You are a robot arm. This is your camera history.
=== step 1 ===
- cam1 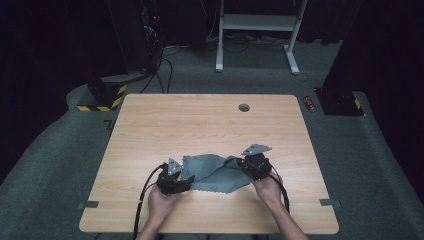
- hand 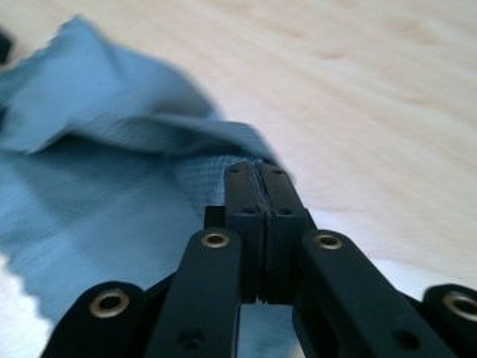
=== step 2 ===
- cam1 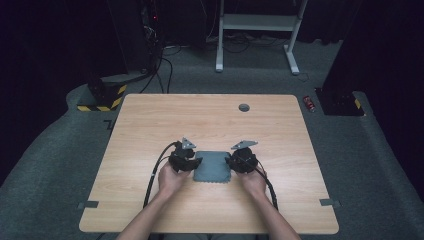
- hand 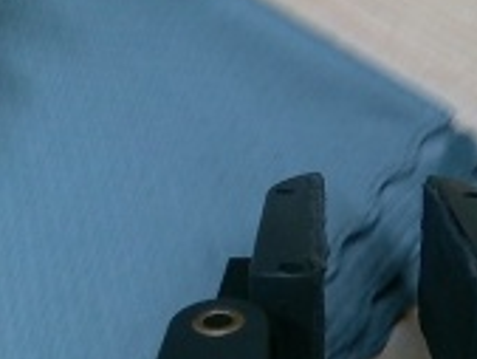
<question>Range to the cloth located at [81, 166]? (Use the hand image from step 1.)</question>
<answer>About 0.175 meters from the camera.</answer>
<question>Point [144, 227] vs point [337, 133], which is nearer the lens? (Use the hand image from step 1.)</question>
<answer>It looks like point [144, 227] is nearer.</answer>
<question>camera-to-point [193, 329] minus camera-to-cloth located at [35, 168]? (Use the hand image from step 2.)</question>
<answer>Close to -0.075 meters.</answer>
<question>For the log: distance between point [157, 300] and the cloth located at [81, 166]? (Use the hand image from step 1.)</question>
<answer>About 0.136 meters.</answer>
